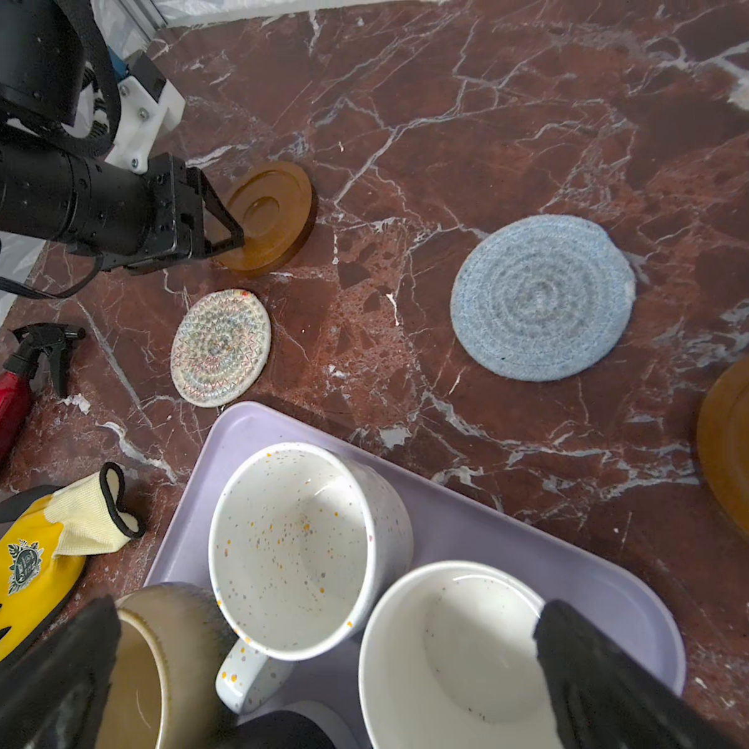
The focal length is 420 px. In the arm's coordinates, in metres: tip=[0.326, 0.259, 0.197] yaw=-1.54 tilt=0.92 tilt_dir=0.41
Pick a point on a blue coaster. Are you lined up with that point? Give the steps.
Blue coaster: at (546, 282)
Spot straight below the gripper: (418, 585)
Error right in the image ~ 0.079 m
Error up in the image ~ 0.162 m
Image right, in the arm's axes = (cos(yaw), sin(yaw)) = (cos(-1.54), sin(-1.54)) = (0.031, -1.000)
Image up, in the arm's axes = (-sin(yaw), cos(yaw)) = (1.000, 0.031)
Move = error right * image right + error up * image up = 0.079 * (0.031, -1.000) + 0.162 * (1.000, 0.031) = (0.164, -0.074) m
New position = tip + move = (0.326, 0.259) + (0.164, -0.074) = (0.490, 0.185) m
Length of the move = sqrt(0.164**2 + (-0.074)**2) = 0.180 m
Lined up (within 0.02 m)? 0.180 >= 0.02, so no
